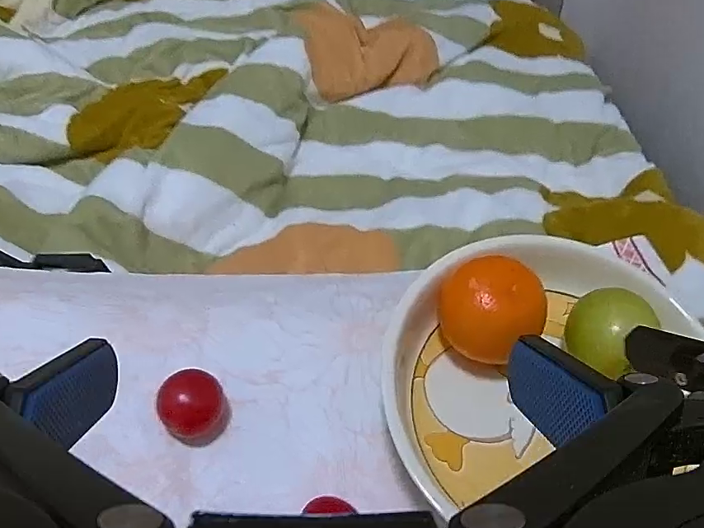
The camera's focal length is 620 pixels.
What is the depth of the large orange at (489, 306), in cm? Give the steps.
True span ≈ 5.6 cm
Endpoints: (448, 342), (532, 271)
Span in pixels = √((532 - 448)² + (342 - 271)²) = 110 px
Depth = focal length · true span / span in pixels = 620 · 5.6 / 110 = 31.6 cm
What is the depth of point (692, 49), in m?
0.852
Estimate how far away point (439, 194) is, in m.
0.655
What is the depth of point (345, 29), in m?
0.873
